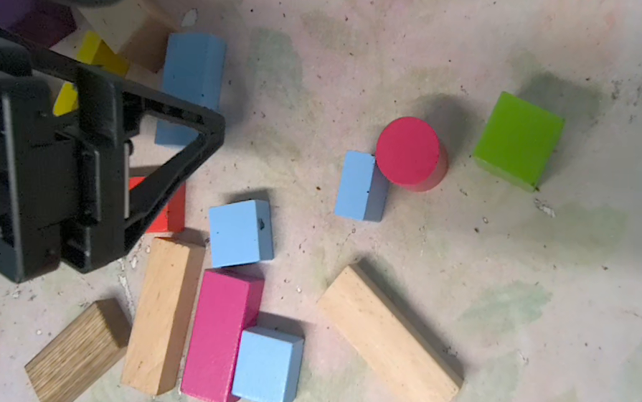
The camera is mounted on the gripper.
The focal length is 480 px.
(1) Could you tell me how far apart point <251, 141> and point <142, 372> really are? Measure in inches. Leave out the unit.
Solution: 5.1
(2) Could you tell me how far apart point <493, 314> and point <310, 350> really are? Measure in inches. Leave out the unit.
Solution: 3.7
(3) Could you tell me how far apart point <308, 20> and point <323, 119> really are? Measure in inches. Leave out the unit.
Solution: 2.2
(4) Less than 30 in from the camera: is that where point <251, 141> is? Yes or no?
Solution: Yes.
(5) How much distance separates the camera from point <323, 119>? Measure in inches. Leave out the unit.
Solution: 10.4
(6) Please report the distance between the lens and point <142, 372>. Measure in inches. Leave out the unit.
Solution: 10.9
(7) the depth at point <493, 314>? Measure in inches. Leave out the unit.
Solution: 8.8
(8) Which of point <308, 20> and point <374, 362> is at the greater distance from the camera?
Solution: point <308, 20>
